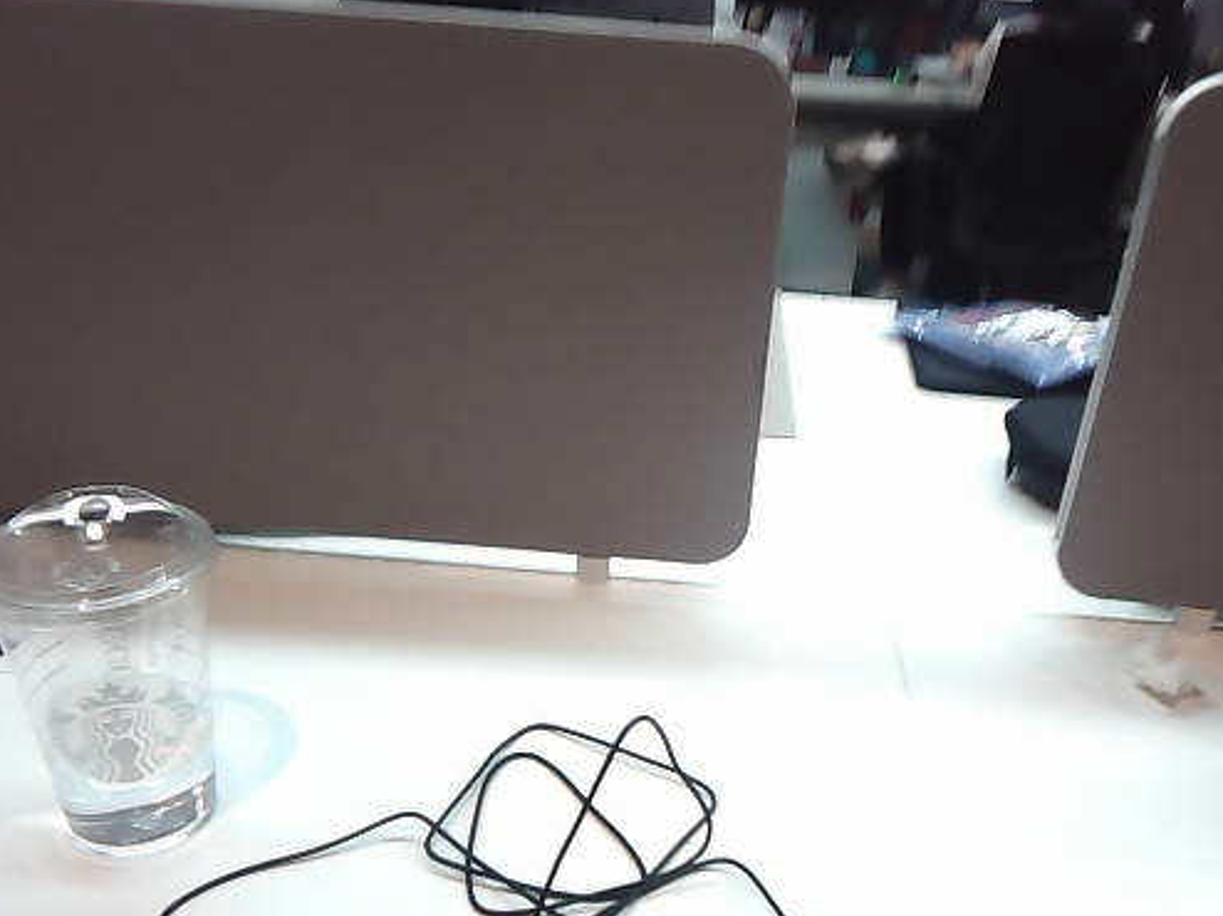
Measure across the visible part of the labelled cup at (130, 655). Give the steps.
True size ≈ 16.2 cm
Endpoints: (64, 493), (199, 822)
Apparent size = √((199 − 64)² + (822 − 493)²) = 356 px
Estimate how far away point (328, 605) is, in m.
0.708
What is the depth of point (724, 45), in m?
0.557
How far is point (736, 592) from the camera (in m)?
0.753
